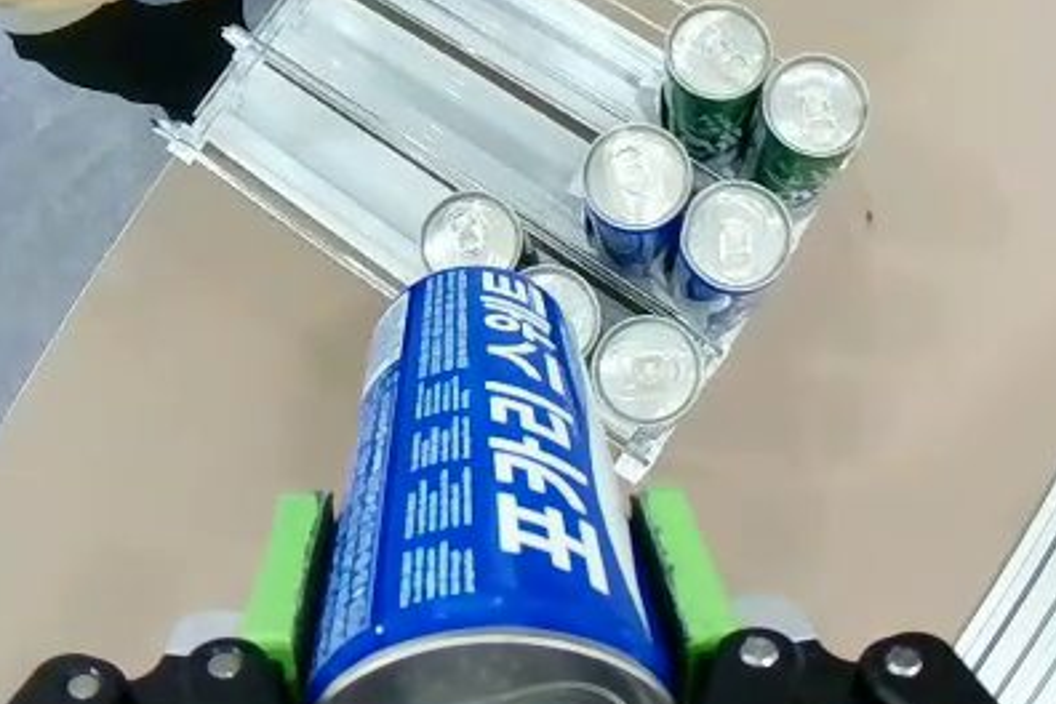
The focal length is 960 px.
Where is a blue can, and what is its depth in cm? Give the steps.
Location: (636, 180)
Edges: (588, 201), (686, 201)
Size in pixels = 686 - 588 = 98 px
True size ≈ 4.6 cm
Distance = focal length * true size / size in pixels = 960 * 4.6 / 98 = 45.1 cm
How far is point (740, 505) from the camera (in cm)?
53.7
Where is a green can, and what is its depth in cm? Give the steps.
Location: (718, 52)
Edges: (665, 84), (761, 84)
Size in pixels = 761 - 665 = 96 px
True size ≈ 4.6 cm
Distance = focal length * true size / size in pixels = 960 * 4.6 / 96 = 46.0 cm
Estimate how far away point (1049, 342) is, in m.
0.524
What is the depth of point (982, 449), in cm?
51.9
